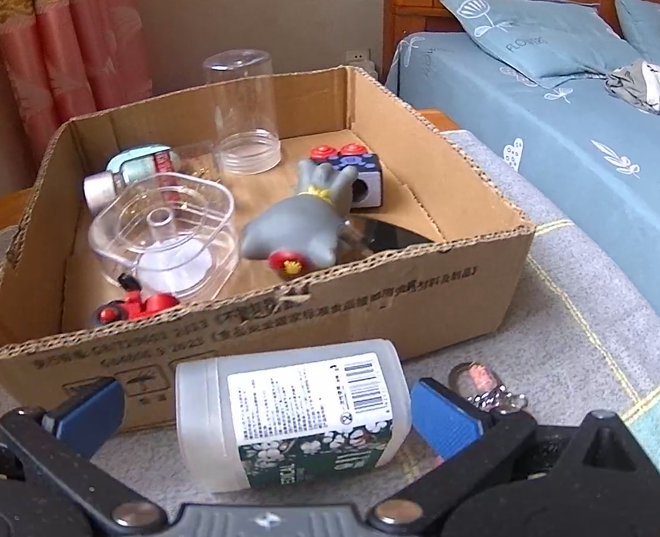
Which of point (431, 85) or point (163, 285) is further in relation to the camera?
point (431, 85)

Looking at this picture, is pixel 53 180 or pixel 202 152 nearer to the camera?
pixel 53 180

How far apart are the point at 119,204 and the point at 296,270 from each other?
110mm

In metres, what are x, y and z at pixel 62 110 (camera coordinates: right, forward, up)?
(-0.388, 0.544, 0.240)

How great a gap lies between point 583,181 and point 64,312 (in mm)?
747

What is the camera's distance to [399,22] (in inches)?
44.18

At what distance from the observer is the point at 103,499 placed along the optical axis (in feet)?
0.187

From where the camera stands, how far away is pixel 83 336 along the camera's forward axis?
0.144 meters

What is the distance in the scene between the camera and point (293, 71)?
130.5 cm

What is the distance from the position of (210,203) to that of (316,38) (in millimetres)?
1215

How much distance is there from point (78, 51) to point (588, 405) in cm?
70.0

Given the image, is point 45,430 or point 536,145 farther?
point 536,145

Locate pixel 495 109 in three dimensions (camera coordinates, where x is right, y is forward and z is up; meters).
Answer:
(0.350, 0.838, 0.325)

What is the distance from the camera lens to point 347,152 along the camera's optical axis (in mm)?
300

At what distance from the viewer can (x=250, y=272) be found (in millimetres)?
256

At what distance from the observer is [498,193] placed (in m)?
0.215

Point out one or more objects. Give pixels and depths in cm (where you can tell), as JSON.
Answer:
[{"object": "clear jar", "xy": [243, 113]}, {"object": "cardboard box", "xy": [393, 294], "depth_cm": 18.5}, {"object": "white plastic bottle", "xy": [294, 408]}, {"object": "clear lid", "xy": [165, 233]}, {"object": "grey toy", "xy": [303, 227], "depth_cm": 22.3}, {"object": "red toy", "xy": [135, 306], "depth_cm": 20.5}]

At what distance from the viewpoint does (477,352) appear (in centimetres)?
23.9
